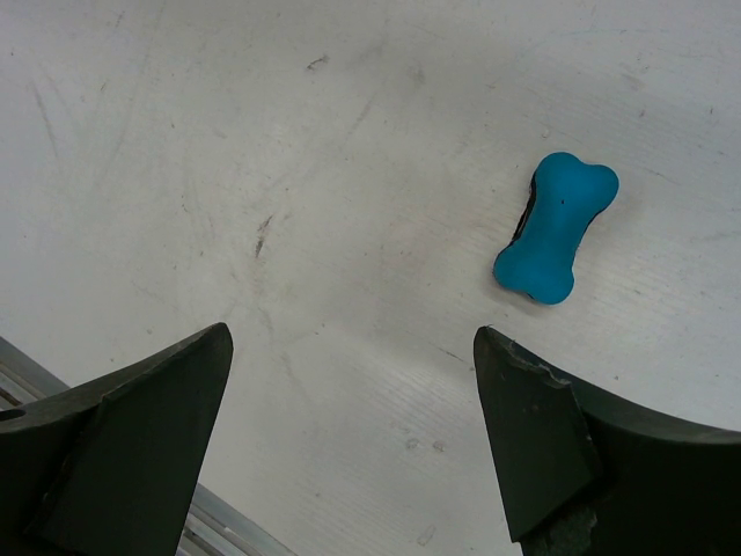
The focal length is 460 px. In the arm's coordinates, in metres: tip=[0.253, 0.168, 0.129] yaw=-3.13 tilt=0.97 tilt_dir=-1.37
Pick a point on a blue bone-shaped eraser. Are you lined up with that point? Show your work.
Blue bone-shaped eraser: pixel (556, 227)
Where the gripper would land, going straight down: (413, 324)
Offset right in the image ≈ 0.075 m
Offset up in the image ≈ 0.048 m
Image right, in the arm's axes = (cos(yaw), sin(yaw)) = (cos(-3.13), sin(-3.13)) = (-1.000, -0.012)
Image up, in the arm's axes = (-sin(yaw), cos(yaw)) = (0.012, -1.000)
Move = offset right × image right + offset up × image up = 0.075 × (-1.000, -0.012) + 0.048 × (0.012, -1.000) = (-0.074, -0.049) m
Goal = tip + move = (0.253, 0.168) + (-0.074, -0.049) = (0.179, 0.119) m
Length of the move = √((-0.074)² + (-0.049)²) = 0.089 m
Lined up (within 0.02 m)? 0.089 ≥ 0.02, so no
